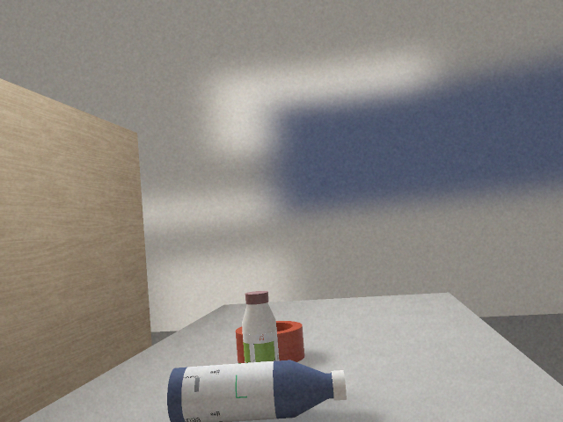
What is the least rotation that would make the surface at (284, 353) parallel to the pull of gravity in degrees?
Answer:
0 deg
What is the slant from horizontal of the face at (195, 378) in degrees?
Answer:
38 deg
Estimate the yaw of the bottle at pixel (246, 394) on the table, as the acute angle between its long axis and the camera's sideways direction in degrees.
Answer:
3 deg
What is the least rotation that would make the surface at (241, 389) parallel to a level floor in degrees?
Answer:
67 deg
